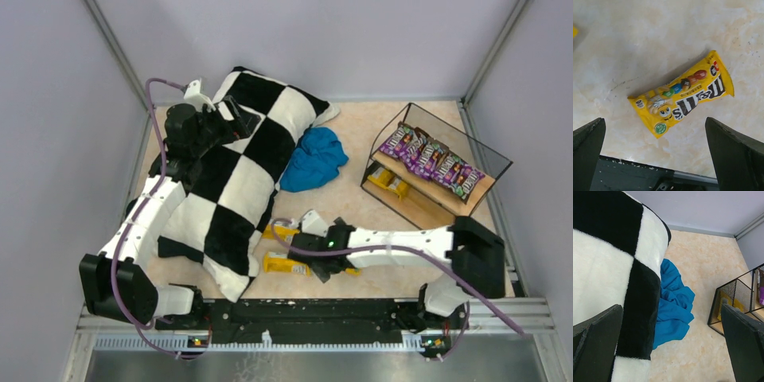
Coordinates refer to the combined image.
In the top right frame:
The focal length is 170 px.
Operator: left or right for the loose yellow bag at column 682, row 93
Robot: right
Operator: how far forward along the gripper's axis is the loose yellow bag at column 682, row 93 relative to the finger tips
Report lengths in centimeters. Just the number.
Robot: 4.4
